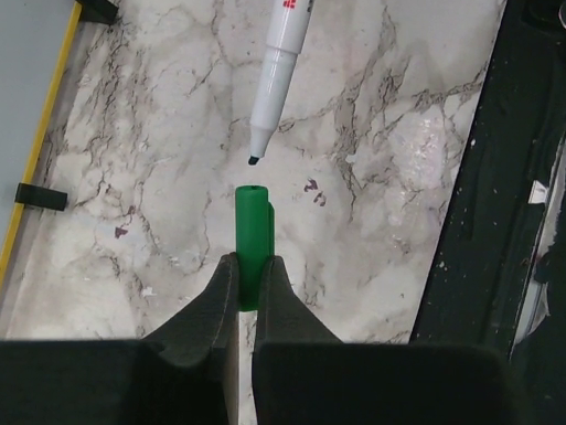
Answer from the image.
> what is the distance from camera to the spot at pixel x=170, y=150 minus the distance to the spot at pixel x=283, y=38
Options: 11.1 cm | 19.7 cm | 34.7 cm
19.7 cm
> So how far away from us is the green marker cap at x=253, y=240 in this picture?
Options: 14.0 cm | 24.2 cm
14.0 cm
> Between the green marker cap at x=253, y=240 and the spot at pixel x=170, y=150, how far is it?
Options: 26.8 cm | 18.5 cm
18.5 cm
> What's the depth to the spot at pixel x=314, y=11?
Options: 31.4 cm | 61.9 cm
31.4 cm
